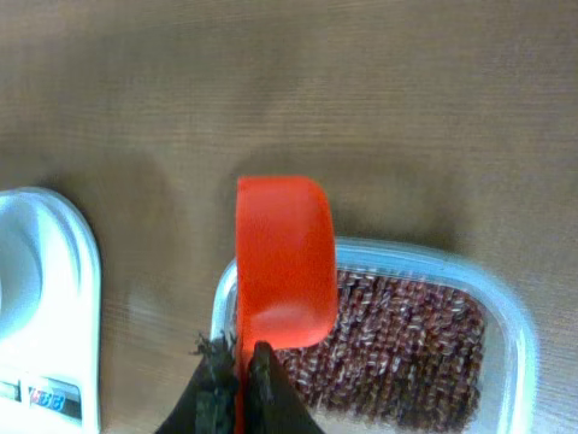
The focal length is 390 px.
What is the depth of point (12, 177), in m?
0.392
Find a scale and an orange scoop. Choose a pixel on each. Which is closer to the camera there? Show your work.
Scale: at (31, 374), depth ~ 35.5 cm
Orange scoop: at (287, 248), depth ~ 10.8 cm
Compare the depths: 10.8 < 35.5
Closer: orange scoop
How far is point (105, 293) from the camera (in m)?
0.350
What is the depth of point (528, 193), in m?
0.236
